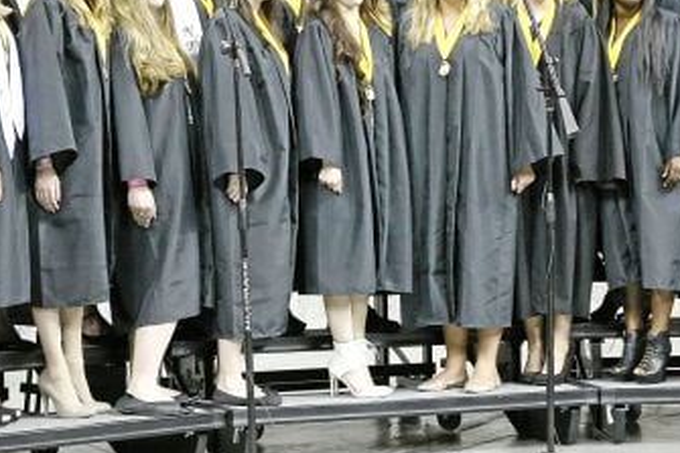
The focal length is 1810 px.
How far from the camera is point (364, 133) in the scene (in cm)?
632

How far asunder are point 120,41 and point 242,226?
117 centimetres

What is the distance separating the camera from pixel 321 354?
9.09m

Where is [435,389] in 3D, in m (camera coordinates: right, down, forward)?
(0.34, 0.57, 6.38)

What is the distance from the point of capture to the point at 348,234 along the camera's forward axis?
6.24m

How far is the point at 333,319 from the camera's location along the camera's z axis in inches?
249

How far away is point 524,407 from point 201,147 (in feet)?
4.66

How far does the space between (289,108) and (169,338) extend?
0.88 metres

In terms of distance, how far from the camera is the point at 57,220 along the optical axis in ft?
19.1

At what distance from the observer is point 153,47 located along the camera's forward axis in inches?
236

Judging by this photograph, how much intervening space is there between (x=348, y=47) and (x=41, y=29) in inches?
43.3

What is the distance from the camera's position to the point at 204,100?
6035 mm

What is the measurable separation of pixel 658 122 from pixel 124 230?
1.98 metres

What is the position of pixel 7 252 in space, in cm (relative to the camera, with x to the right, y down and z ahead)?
(-102, 8, 560)

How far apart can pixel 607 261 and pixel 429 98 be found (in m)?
0.89

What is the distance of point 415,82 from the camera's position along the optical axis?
253 inches

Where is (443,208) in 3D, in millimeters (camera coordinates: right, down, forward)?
(367, -65, 6416)

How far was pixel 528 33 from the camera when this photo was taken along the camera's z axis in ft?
21.3
